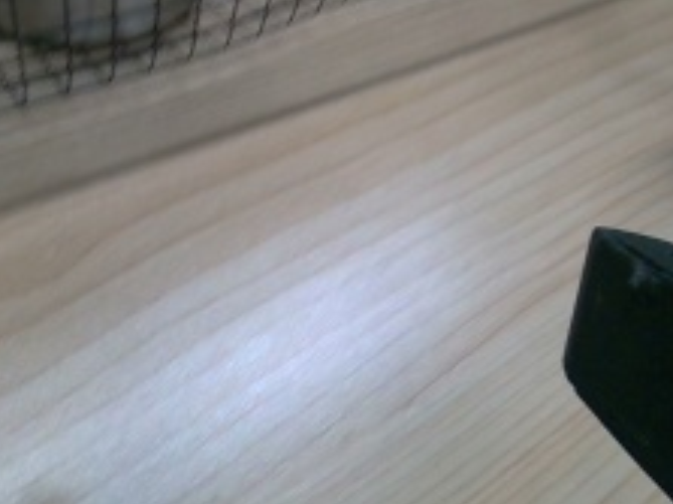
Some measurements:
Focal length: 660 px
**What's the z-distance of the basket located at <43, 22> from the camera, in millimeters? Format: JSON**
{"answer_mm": 185}

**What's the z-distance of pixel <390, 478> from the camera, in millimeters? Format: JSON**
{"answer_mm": 144}

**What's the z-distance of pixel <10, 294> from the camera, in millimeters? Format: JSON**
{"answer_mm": 145}

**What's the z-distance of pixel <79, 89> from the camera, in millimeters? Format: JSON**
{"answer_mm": 188}

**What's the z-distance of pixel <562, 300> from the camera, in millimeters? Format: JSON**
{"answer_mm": 186}

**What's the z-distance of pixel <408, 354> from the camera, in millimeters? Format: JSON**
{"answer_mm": 163}

